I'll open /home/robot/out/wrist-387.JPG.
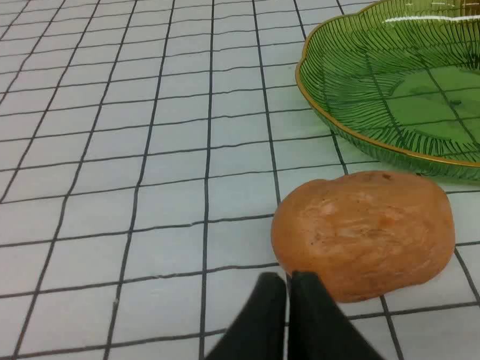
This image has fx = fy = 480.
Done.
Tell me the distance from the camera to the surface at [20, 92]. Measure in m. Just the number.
0.463
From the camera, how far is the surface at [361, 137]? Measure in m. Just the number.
0.308
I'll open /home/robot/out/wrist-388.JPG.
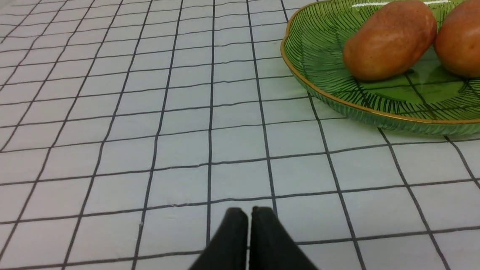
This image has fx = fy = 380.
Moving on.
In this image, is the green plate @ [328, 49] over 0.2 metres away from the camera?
Yes
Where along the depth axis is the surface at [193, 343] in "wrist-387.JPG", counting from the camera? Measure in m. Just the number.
0.249
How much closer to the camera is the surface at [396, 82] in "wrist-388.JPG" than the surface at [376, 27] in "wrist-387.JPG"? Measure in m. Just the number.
0.063
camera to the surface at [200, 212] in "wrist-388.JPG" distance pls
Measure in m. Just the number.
0.276
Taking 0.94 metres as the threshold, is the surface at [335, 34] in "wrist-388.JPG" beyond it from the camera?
No
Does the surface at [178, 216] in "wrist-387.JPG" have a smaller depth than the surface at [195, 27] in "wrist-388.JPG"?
Yes
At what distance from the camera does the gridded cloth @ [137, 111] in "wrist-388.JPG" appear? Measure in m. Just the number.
0.372
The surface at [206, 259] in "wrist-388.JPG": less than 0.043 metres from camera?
No
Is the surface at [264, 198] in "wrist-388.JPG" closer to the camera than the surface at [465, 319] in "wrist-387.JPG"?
No
